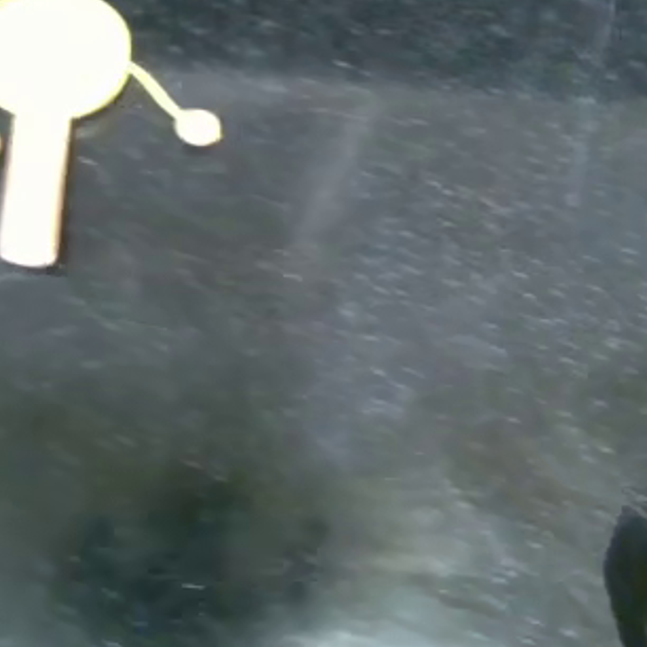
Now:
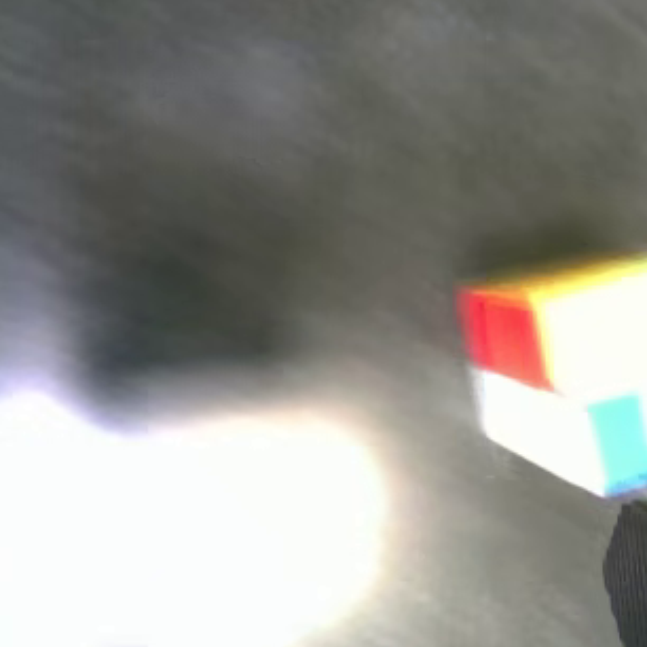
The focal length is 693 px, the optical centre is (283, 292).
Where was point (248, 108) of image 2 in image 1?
out of view
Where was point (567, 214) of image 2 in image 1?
out of view
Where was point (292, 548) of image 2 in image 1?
out of view
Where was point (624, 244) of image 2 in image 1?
out of view
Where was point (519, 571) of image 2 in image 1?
out of view
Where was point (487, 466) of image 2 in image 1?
out of view
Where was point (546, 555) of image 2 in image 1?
out of view
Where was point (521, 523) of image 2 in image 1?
out of view
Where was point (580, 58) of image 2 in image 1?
out of view
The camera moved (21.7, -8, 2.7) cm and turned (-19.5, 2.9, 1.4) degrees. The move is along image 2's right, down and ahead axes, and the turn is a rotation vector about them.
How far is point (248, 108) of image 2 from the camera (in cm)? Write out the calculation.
In image 1: out of view, so can't triangulate
Estimated depth: about 20.9 cm
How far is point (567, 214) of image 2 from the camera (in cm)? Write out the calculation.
In image 1: out of view, so can't triangulate
Estimated depth: about 22.6 cm
